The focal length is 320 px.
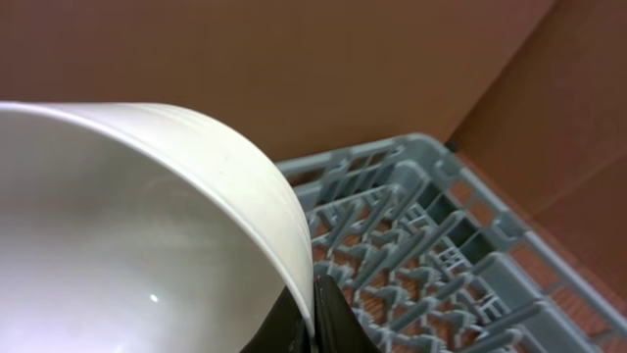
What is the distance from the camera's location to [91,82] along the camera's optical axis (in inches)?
7.32

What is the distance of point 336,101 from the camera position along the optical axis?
31.6 cm

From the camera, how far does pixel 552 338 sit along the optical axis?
32.4 centimetres

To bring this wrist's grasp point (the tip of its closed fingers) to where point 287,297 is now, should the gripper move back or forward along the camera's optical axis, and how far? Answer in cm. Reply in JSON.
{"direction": "back", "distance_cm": 1.9}

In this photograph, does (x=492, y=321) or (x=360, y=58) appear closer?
(x=360, y=58)

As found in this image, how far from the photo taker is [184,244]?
4.68 inches

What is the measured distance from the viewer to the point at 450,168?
387 mm

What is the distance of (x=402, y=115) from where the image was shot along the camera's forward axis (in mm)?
403

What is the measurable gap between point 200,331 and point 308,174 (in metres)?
0.22

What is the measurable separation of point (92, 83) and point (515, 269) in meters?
0.42

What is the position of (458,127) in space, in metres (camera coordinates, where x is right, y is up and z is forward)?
(0.266, 0.085, 0.571)

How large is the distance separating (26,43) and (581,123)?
1.927ft

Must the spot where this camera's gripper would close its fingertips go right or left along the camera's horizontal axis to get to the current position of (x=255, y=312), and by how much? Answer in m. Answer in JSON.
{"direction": "left", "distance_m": 0.021}

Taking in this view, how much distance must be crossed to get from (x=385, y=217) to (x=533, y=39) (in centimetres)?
33.1

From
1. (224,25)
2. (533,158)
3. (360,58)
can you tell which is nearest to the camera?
(224,25)

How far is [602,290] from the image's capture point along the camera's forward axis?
17.71 inches

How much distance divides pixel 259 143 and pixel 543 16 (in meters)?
0.42

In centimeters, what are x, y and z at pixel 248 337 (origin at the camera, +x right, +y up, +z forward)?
(-2.3, -6.1, 11.9)

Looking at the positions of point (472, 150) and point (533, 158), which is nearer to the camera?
point (533, 158)

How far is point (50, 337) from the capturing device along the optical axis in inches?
4.13

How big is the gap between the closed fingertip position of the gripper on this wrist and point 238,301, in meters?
0.04

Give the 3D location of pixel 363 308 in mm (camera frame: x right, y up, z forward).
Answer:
(52, -131, 310)

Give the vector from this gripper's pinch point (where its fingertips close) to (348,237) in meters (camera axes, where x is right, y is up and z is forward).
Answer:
(0.043, -0.036, 0.266)

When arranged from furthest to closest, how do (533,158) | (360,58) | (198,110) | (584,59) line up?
(533,158)
(584,59)
(360,58)
(198,110)

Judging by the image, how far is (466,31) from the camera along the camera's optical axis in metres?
0.35

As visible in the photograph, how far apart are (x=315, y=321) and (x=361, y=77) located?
10.83 inches

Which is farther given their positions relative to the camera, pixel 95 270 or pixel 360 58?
pixel 360 58
